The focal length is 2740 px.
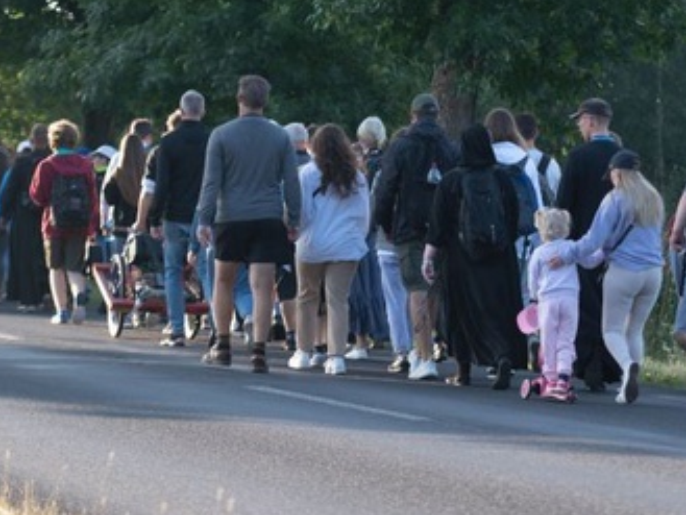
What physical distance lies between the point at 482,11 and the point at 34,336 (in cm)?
837

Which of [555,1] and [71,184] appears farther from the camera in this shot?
[555,1]

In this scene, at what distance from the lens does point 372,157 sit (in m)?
21.7

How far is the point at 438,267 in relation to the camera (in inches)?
748

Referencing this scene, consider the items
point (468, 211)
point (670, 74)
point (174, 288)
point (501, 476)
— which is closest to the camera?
point (501, 476)

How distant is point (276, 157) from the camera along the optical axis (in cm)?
1981

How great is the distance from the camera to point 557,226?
1746 cm

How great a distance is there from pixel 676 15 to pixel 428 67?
199 inches

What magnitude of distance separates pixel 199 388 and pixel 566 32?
14.1 m

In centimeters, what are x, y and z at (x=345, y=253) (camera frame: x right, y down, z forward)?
(2, -3, 2001)

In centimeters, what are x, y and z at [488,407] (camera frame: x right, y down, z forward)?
(90, 92, 1684)

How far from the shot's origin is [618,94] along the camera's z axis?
69503mm

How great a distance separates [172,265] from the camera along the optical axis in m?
22.9

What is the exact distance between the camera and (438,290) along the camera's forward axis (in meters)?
19.2

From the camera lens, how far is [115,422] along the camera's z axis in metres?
14.9

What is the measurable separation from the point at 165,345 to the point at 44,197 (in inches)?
119

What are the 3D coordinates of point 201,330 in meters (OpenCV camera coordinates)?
(-1.36, 0.70, 26.34)

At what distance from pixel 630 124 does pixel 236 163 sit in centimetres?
5249

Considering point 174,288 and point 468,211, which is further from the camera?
point 174,288

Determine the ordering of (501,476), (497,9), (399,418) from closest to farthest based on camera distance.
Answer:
1. (501,476)
2. (399,418)
3. (497,9)

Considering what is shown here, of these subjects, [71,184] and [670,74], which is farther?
[670,74]

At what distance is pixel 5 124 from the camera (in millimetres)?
52475

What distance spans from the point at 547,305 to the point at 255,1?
20.7m
